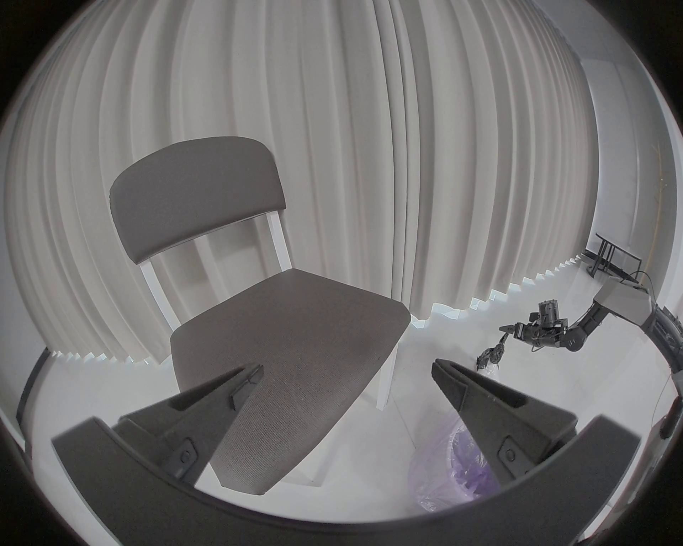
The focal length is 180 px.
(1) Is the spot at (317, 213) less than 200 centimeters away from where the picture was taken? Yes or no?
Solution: yes
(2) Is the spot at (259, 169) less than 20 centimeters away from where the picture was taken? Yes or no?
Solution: no
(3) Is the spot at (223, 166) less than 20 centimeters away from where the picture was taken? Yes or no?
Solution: no
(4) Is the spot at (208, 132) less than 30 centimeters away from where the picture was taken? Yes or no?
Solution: no
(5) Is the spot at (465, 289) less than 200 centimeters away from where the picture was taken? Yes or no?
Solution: yes
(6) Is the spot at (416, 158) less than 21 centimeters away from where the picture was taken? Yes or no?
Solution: no
